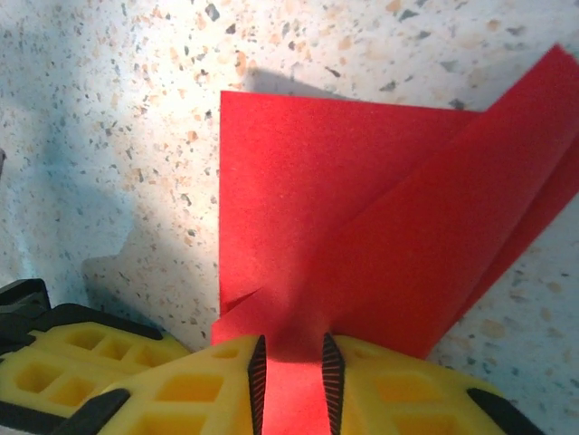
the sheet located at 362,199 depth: 7.5 centimeters
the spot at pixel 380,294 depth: 7.6 centimeters
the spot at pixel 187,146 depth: 10.4 centimeters
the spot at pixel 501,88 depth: 6.2 centimeters
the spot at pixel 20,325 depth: 11.3 centimeters
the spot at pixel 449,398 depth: 5.9 centimeters
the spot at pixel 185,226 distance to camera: 11.2 centimeters
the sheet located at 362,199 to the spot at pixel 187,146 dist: 5.7 centimeters
